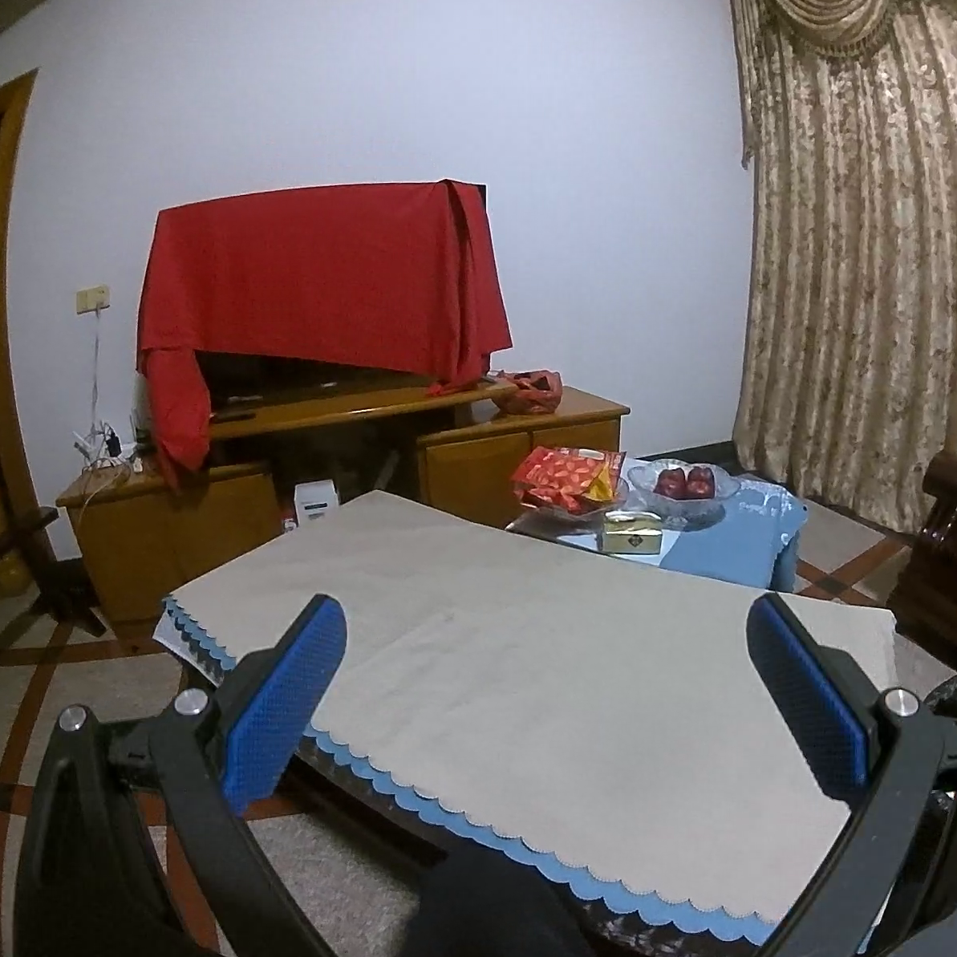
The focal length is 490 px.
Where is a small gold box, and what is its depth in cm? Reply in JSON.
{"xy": [630, 533], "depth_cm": 97.8}
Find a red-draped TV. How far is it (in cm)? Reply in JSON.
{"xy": [320, 293], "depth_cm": 135.7}
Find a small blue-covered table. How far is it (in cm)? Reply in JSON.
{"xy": [737, 541], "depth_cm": 103.5}
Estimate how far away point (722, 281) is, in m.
2.551
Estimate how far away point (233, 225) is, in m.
1.158
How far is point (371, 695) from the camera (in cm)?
60.9
